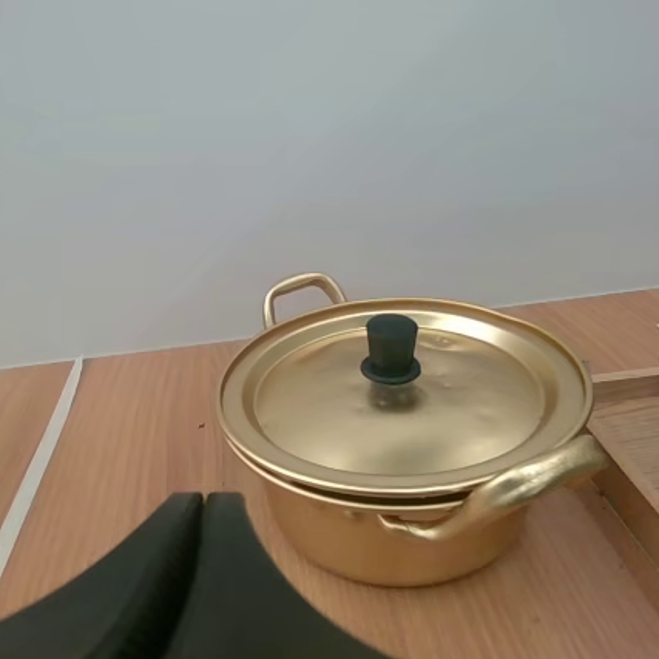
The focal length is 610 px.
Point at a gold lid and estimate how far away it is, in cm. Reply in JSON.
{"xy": [500, 392], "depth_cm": 26.9}
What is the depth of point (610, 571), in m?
0.27
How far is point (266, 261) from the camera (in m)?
0.47
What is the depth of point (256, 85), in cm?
40.8
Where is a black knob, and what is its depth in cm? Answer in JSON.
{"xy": [391, 363], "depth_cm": 27.3}
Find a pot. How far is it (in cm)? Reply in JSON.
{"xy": [402, 425], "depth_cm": 25.4}
